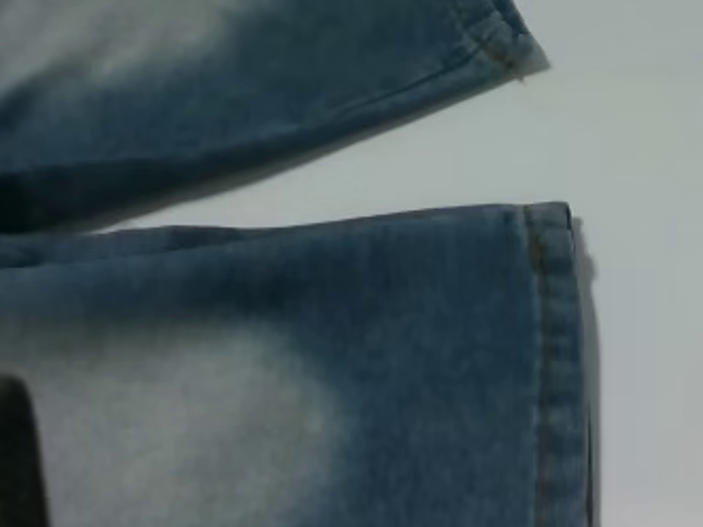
Which way is the leg hems @ [553, 317] from the gripper, left or right?
Options: right | left

right

Suppose you drive the end effector forward by 0.2 m. Would you still come up short of the leg hems @ [553, 317]?
Options: Yes | No

Yes

